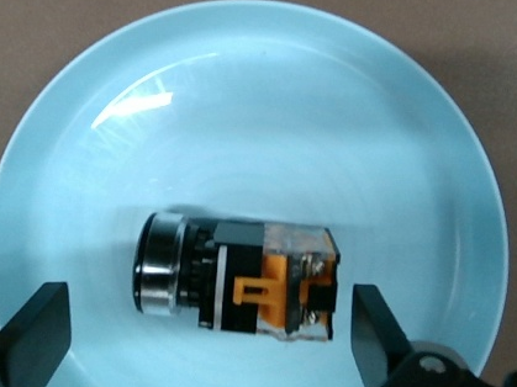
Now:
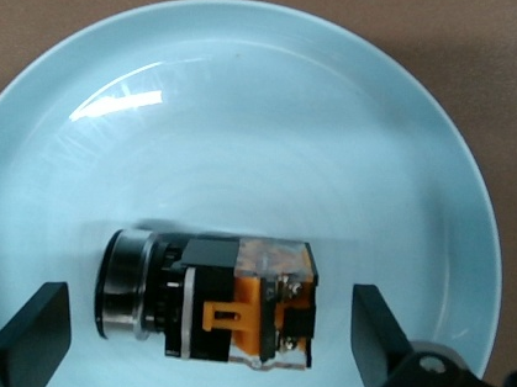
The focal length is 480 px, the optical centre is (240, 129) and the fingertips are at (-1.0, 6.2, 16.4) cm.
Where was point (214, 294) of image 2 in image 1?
[244, 270]
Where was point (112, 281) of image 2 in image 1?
[150, 259]
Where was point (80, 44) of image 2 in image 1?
[118, 42]
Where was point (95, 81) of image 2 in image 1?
[131, 76]
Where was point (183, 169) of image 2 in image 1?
[212, 158]
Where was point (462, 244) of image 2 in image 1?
[472, 234]
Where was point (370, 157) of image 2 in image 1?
[388, 152]
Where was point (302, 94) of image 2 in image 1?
[326, 90]
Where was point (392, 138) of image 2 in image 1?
[411, 135]
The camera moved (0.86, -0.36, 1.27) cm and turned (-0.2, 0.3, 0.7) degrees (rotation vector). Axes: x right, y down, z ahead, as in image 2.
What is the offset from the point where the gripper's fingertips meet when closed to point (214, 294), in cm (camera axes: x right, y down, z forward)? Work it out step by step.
Same point in image 1: (244, 270)
Lens distortion: small
Corrected for the turn = (244, 270) rotated by (0.2, -0.3, -0.7) degrees = (243, 268)
Disparity in x = 243 - 214 = 29 px
Pixels from centre = 243 - 240 = 3 px
Depth = (focal length * move right - pixels from centre * move ahead) / disparity = (480 * 0.86 - 3 * 1.27) / 29 = (412.8 - 3.81) / 29 = 408.99 / 29 = 14.1 cm
Right of the camera = (x - centre x) * depth / focal length = (214 - 240) * 14.1 / 480 = -0.8 cm
Down from the camera = (y - centre y) * depth / focal length = (294 - 129) * 14.1 / 480 = 4.8 cm
From the fingertips = (right, down, depth) - fingertips = (-0.8, 4.8, 14.1) - (-1.0, 6.2, 16.4) = (0.2, -1.4, -2.3) cm
Is that point where the fingertips would close? maybe
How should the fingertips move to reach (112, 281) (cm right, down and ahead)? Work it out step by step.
Same point in image 1: (150, 259)
Lens distortion: small
Corrected for the turn = (150, 259) rotated by (0.2, -0.3, -0.7) degrees = (149, 258)
Disparity in x = 149 - 112 = 37 px
Pixels from centre = 149 - 240 = -91 px
Depth = (focal length * move right - pixels from centre * move ahead) / disparity = (480 * 0.86 - (-91) * 1.27) / 37 = (412.8 - (-115.57)) / 37 = 528.37 / 37 = 14.3 cm
Right of the camera = (x - centre x) * depth / focal length = (112 - 240) * 14.3 / 480 = -3.8 cm
Down from the camera = (y - centre y) * depth / focal length = (281 - 129) * 14.3 / 480 = 4.5 cm
From the fingertips = (right, down, depth) - fingertips = (-3.8, 4.5, 14.3) - (-1.0, 6.2, 16.4) = (-2.8, -1.7, -2.1) cm
Is that point where the fingertips would close? no
